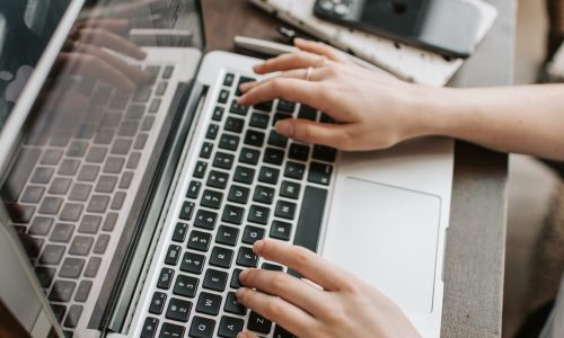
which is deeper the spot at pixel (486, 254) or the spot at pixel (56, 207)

The spot at pixel (486, 254) is further away.

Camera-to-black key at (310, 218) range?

Somewhere near 66.7 cm.

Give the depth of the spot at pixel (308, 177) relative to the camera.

Roughly 68.7 cm from the viewpoint.

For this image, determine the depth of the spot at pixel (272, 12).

Maybe 77.7 cm.

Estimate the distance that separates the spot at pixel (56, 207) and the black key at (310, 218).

The distance is about 20.8 cm.

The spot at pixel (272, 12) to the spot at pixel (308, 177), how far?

Close to 18.3 cm.

